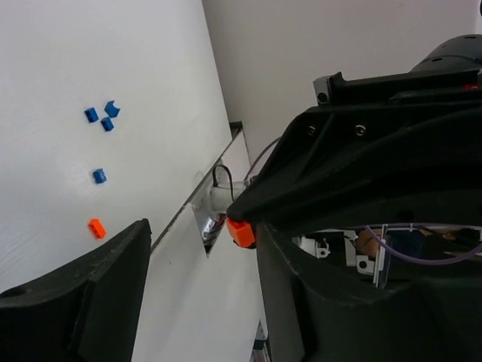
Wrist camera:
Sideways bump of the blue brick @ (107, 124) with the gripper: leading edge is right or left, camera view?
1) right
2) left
2) left
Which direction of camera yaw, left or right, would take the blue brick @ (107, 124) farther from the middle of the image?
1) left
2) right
2) right
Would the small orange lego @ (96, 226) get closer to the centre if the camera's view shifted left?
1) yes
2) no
1) yes
